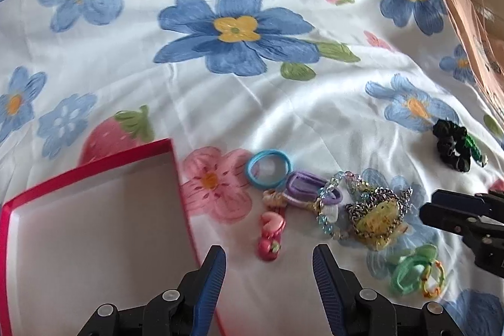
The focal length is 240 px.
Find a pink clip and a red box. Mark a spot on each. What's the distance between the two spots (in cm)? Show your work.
Pink clip: pixel (271, 235), depth ≈ 18.0 cm
Red box: pixel (87, 169), depth ≈ 17.8 cm
Difference in the image plane ≈ 18.0 cm
Depth difference = 18.0 − 17.8 = 0.2 cm
Total distance = √(difference in the image plane² + depth difference²) = √(18.0² + 0.2²) = 18.0 cm
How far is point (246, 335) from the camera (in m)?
0.143
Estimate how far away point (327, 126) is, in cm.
24.9
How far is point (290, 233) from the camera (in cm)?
18.6
